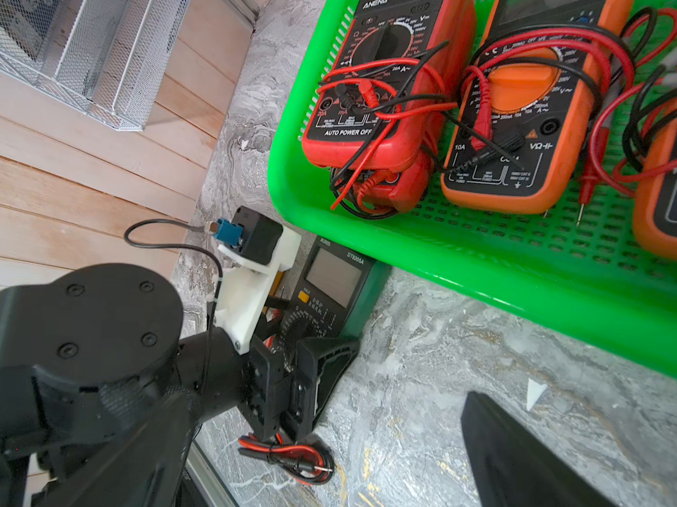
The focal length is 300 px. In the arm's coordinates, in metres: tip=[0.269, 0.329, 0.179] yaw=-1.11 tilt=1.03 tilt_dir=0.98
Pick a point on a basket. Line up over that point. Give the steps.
Basket: at (519, 288)
Spot straight below the gripper: (476, 389)
Error right in the image: about 0.051 m
Error up in the image: about 0.042 m
Image right, in the arm's axes = (cos(yaw), sin(yaw)) = (cos(-1.11), sin(-1.11)) = (0.445, -0.896)
Image up, in the arm's axes = (-sin(yaw), cos(yaw)) = (0.896, 0.445)
Move = error right * image right + error up * image up = 0.051 * (0.445, -0.896) + 0.042 * (0.896, 0.445) = (0.060, -0.027) m
New position = tip + move = (0.269, 0.329) + (0.060, -0.027) = (0.329, 0.302) m
Distance to move = sqrt(0.060^2 + (-0.027)^2) = 0.066 m
Lined up before moving (within 0.02 m)? 0.066 >= 0.02, so no
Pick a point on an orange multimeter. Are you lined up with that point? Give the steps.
Orange multimeter: at (496, 177)
Spot straight below the gripper: (476, 389)
Error right in the image: about 0.046 m
Error up in the image: about 0.121 m
Image right, in the arm's axes = (cos(yaw), sin(yaw)) = (cos(-1.11), sin(-1.11)) = (0.445, -0.896)
Image up, in the arm's axes = (-sin(yaw), cos(yaw)) = (0.896, 0.445)
Move = error right * image right + error up * image up = 0.046 * (0.445, -0.896) + 0.121 * (0.896, 0.445) = (0.129, 0.013) m
New position = tip + move = (0.269, 0.329) + (0.129, 0.013) = (0.398, 0.342) m
Distance to move = sqrt(0.129^2 + 0.013^2) = 0.130 m
Lined up (within 0.02 m)? 0.130 >= 0.02, so no
